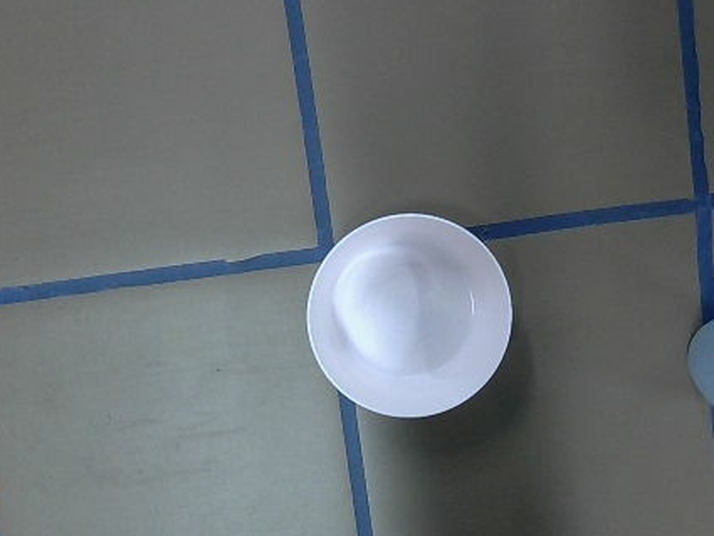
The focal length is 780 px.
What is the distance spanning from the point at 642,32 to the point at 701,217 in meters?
0.12

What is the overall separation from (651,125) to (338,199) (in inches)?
7.89

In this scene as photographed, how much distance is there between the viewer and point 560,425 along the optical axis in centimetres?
49.4

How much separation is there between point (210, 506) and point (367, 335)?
0.494 feet

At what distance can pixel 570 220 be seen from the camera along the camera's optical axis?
0.49 m

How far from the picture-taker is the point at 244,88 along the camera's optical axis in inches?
19.17

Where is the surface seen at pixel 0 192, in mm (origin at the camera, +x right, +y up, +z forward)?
(-218, 46, 493)

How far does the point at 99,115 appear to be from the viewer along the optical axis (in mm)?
489

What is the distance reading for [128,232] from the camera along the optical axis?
1.616 ft

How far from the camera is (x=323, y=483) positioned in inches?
19.64

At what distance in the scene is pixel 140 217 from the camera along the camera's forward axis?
0.49 m

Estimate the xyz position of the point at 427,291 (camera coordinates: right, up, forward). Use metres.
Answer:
(0.044, -0.015, 0.487)

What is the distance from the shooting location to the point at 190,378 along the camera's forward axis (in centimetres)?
49.7

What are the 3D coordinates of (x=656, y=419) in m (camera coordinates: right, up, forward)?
(0.194, -0.098, 0.493)

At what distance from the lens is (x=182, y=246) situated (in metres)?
0.49

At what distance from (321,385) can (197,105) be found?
0.19m

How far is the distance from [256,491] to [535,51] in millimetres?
328
